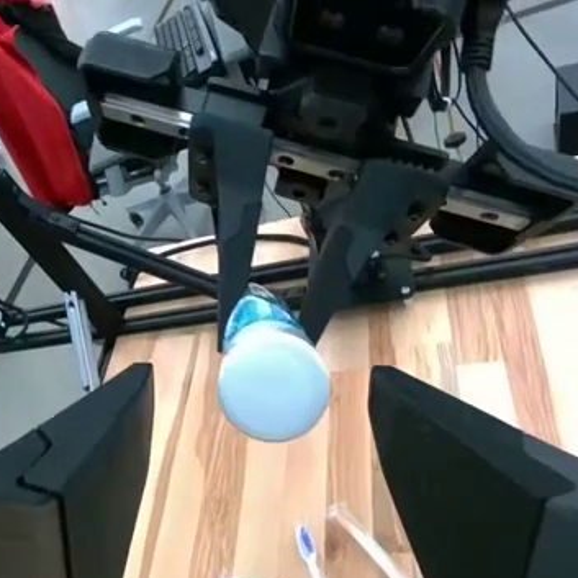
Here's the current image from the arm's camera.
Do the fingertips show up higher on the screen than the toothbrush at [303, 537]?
yep
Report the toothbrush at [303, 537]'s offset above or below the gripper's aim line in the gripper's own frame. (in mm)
327mm down
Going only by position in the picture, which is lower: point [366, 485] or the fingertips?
point [366, 485]
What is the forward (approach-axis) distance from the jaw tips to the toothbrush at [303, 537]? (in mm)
roughly 287mm
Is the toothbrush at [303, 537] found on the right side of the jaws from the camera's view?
yep
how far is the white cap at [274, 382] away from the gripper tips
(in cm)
roughly 0.7cm
